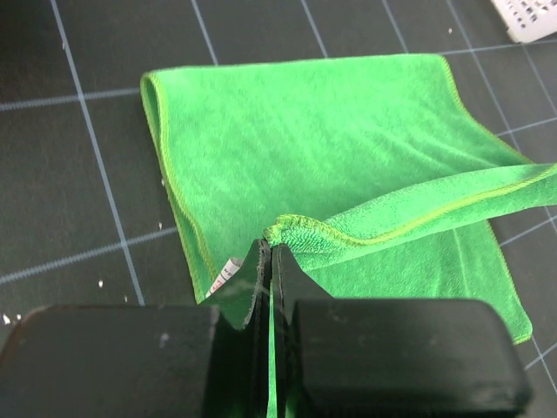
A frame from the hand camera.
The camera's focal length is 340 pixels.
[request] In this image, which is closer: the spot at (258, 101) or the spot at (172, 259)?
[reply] the spot at (172, 259)
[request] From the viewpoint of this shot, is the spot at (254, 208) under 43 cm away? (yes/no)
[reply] yes
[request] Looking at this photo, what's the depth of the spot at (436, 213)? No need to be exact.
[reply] 20 cm
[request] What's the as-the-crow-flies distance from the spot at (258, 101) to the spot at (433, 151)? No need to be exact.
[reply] 18 cm
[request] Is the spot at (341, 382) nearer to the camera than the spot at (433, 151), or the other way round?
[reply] the spot at (341, 382)
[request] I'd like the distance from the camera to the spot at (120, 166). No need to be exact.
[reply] 23 cm
